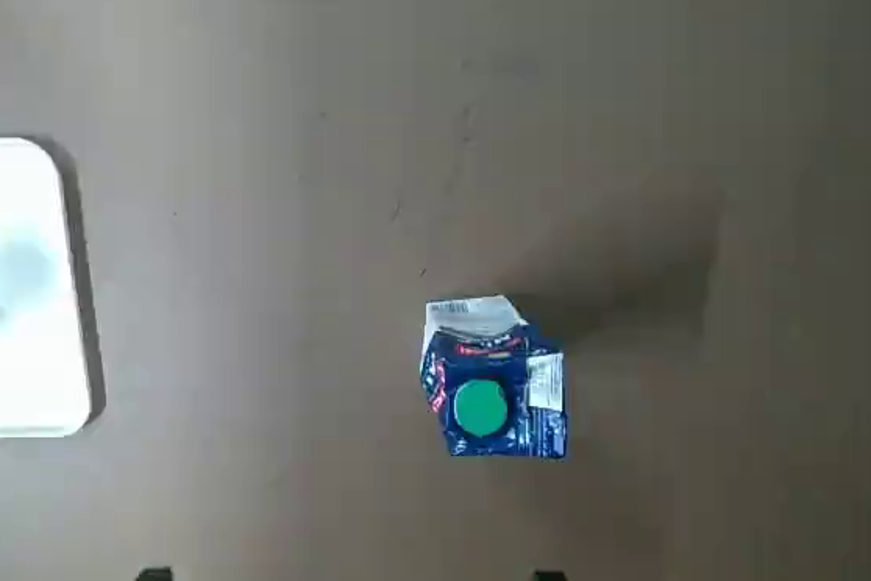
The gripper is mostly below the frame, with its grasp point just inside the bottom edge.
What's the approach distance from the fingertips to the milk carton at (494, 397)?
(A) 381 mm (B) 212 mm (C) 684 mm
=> B
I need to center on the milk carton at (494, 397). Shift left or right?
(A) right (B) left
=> A
